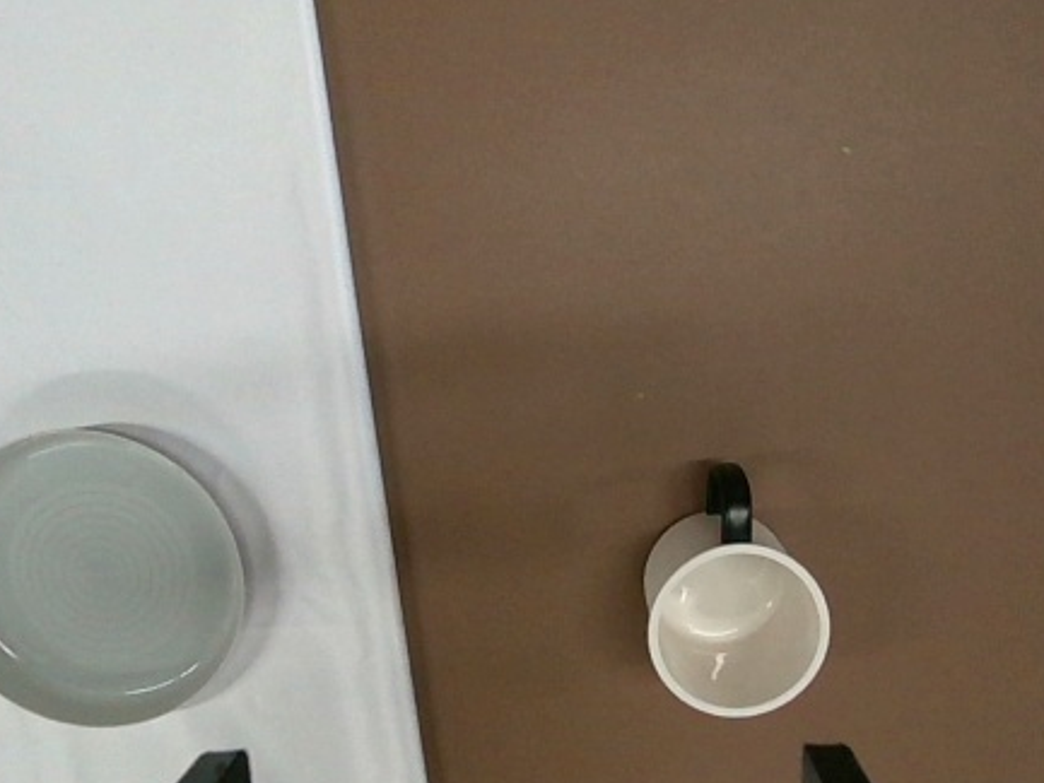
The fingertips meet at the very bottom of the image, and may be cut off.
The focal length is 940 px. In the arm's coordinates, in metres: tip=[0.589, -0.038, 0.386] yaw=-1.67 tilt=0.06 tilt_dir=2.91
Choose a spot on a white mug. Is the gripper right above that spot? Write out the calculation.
White mug: at (734, 630)
Where the gripper would land: (569, 413)
Offset right in the picture ≈ 0.097 m
Offset up in the picture ≈ -0.132 m
Picture right, in the arm's axes = (cos(yaw), sin(yaw)) = (cos(-1.67), sin(-1.67)) = (-0.099, -0.995)
Picture up, in the arm's axes = (-sin(yaw), cos(yaw)) = (0.995, -0.099)
Move = offset right × picture right + offset up × picture up = 0.097 × (-0.099, -0.995) + (-0.132) × (0.995, -0.099) = (-0.141, -0.083) m
Target = tip + move = (0.589, -0.038) + (-0.141, -0.083) = (0.448, -0.121) m
Distance to move = √((-0.141)² + (-0.083)²) = 0.164 m
Lined up (within 0.02 m)? 0.164 ≥ 0.02, so no
